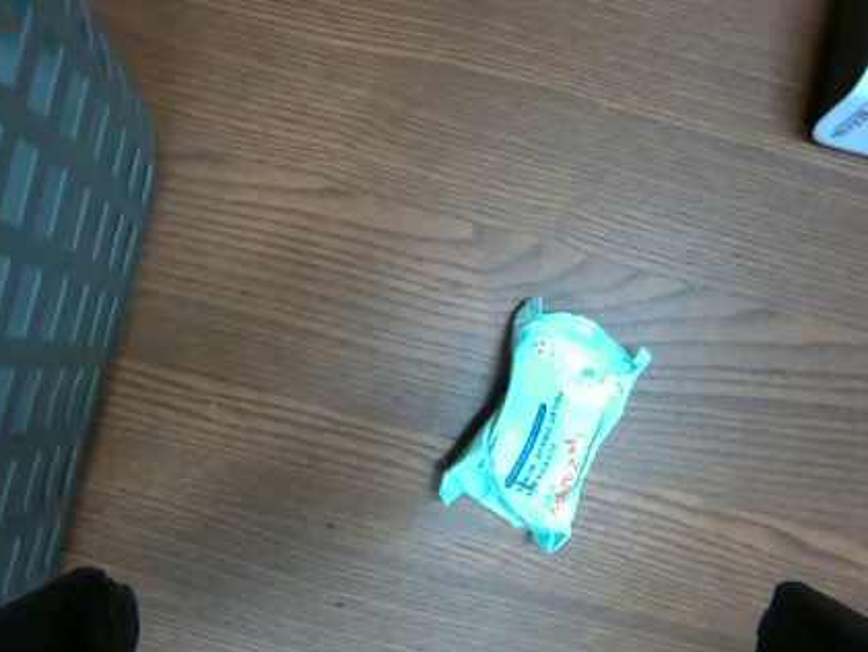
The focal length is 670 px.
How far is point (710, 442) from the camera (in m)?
0.393
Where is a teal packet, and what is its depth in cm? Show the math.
Pixel: (518, 471)
Endpoints: (502, 514), (591, 321)
Size in pixels = sqrt((591 - 502)**2 + (514 - 321)**2) = 213 px
Real size ~ 11.5 cm
Distance from the camera = focal length * real size / size in pixels = 670 * 11.5 / 213 = 36.2 cm
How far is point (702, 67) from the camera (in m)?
0.400
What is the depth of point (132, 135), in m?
0.316
